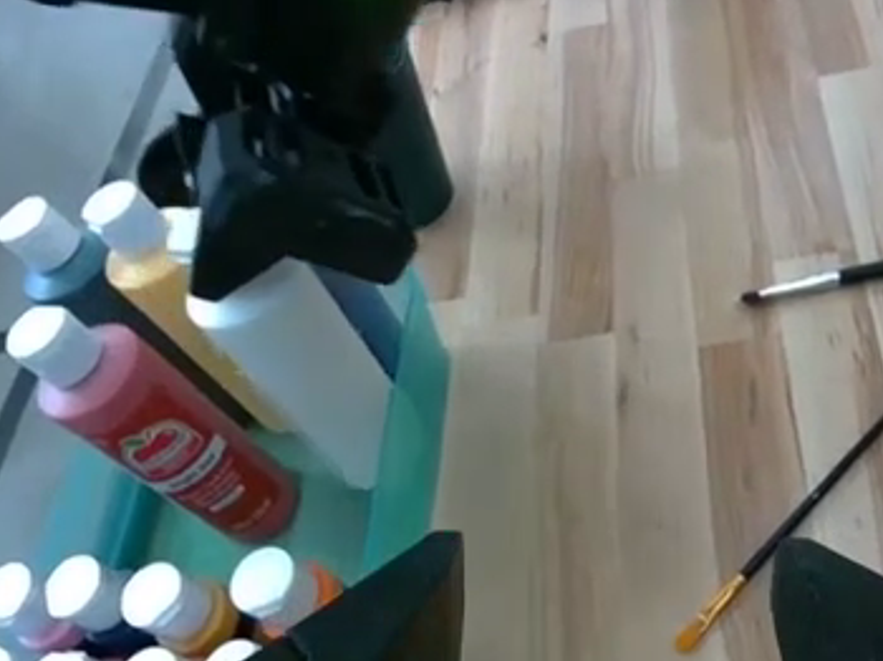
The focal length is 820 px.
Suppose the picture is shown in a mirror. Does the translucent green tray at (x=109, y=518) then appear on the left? no
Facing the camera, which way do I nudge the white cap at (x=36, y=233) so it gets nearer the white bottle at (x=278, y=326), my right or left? left
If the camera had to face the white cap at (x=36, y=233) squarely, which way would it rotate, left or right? left
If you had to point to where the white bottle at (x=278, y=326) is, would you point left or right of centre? left
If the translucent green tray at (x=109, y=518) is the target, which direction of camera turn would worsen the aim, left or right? right
